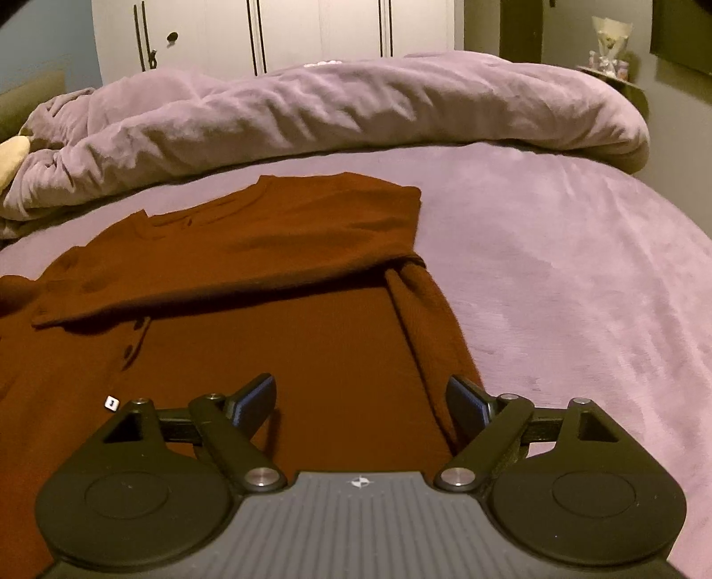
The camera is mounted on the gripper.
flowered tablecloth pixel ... Can't see any flowered tablecloth.
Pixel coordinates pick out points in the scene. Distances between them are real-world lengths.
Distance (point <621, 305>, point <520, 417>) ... 8.2 inches.
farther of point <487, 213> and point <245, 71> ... Point <245, 71>.
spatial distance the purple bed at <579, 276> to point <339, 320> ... 7.9 inches.
